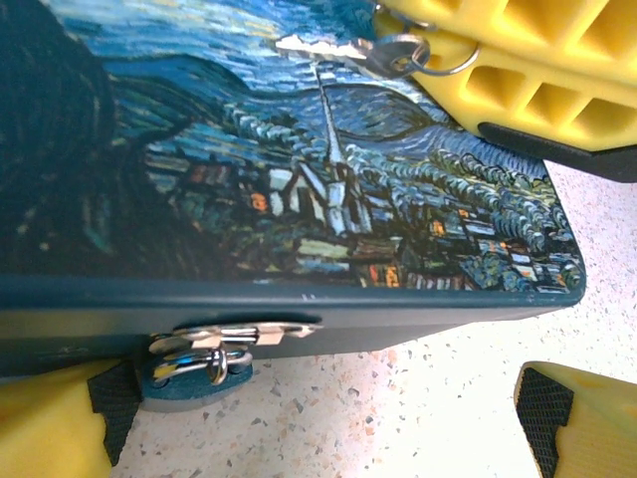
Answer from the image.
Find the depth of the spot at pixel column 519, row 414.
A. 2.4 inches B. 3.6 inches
B
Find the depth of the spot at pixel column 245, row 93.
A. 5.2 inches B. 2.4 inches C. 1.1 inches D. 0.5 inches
B
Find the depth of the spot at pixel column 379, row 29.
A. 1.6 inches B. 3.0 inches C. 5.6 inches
B
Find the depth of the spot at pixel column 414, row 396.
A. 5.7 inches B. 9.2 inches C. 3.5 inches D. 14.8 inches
A
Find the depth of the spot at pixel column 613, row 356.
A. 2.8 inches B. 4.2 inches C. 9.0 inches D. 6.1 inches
C
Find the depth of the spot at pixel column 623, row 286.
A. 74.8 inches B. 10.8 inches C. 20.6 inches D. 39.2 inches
B
